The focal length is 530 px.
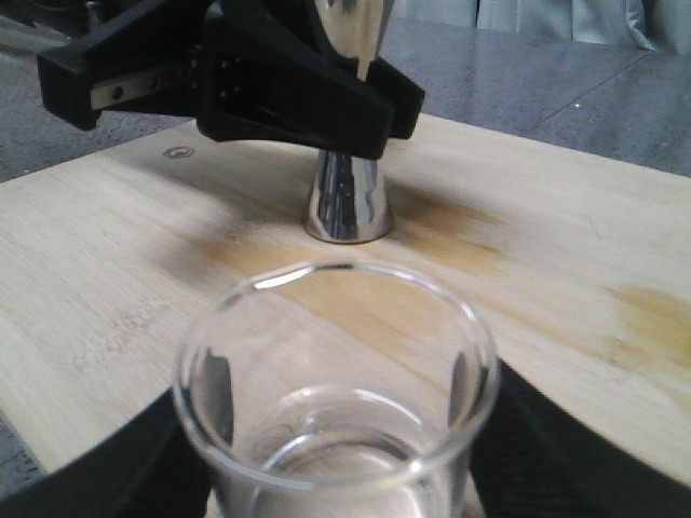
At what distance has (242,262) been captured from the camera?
0.691 feet

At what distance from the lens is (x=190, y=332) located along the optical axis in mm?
177

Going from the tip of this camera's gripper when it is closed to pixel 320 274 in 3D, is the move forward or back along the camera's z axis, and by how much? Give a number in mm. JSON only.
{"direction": "forward", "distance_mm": 48}

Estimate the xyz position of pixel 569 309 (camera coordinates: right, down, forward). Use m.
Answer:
(0.075, 0.021, 0.180)

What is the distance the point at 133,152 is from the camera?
0.308m

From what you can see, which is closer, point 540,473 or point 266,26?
point 540,473

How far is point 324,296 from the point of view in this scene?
6.51 inches

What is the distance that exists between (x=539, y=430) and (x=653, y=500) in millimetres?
20

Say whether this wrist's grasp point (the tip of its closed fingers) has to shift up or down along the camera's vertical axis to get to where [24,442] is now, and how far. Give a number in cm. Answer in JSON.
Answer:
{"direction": "down", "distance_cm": 2.1}

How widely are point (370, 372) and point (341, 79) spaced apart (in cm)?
10.1

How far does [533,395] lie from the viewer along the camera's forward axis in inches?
3.65

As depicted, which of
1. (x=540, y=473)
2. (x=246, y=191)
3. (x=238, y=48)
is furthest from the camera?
(x=246, y=191)

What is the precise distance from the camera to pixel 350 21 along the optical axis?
0.597 ft

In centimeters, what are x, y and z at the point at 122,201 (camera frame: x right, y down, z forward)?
(-11.0, -2.3, 25.8)

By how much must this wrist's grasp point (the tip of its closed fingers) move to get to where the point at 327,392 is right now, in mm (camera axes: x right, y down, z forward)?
(-7, 7, 26)

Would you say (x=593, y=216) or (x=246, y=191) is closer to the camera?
(x=593, y=216)

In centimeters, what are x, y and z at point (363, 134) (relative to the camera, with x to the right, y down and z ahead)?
(0.5, -4.1, 19.3)

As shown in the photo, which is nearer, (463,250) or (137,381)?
(137,381)

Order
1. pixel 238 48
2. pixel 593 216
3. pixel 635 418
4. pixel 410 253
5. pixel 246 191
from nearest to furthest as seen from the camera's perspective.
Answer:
pixel 635 418 < pixel 238 48 < pixel 410 253 < pixel 593 216 < pixel 246 191

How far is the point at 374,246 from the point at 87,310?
0.109 metres

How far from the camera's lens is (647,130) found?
363 mm

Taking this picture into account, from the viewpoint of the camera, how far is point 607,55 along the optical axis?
523 mm

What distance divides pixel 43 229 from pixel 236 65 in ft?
0.389

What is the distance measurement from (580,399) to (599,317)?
3.9 centimetres

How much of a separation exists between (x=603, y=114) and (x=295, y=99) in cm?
28.5

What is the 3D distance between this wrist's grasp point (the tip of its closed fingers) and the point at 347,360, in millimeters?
37

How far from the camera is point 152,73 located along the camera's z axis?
0.601 feet
